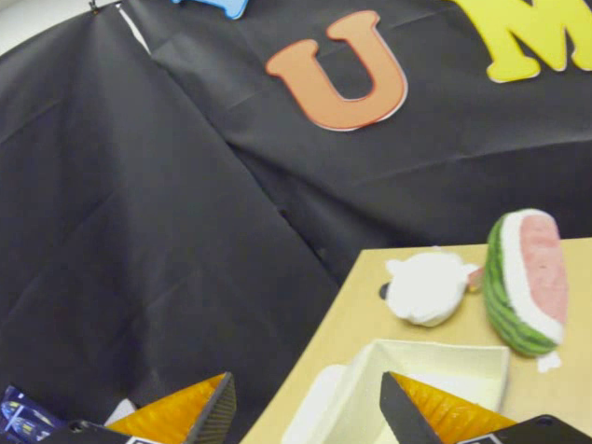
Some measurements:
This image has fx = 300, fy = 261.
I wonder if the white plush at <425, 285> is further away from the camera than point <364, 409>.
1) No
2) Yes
2
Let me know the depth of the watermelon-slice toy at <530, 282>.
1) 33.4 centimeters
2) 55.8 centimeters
1
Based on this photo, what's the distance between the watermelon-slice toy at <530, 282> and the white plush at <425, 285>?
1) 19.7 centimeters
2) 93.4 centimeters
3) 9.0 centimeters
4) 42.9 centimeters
1
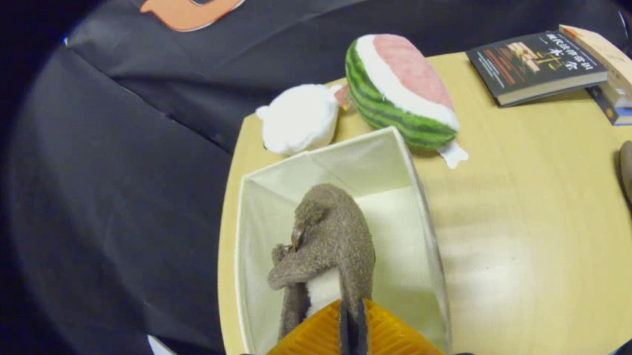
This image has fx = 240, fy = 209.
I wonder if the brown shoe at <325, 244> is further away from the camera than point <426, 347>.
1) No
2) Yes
2
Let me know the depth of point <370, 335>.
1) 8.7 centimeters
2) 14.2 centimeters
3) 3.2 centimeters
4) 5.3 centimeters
1
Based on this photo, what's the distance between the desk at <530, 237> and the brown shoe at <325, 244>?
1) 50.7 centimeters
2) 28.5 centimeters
2
